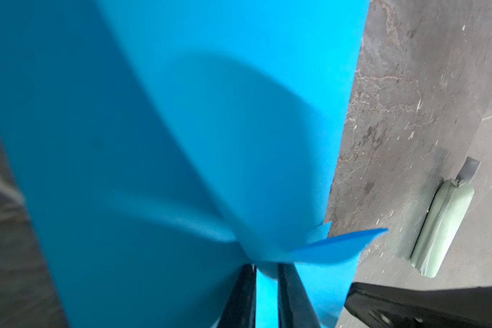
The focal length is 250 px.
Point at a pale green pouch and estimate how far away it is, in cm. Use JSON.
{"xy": [442, 227], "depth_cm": 40.9}
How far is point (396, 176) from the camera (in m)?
0.201
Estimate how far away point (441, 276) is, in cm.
59.9
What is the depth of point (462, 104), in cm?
30.6
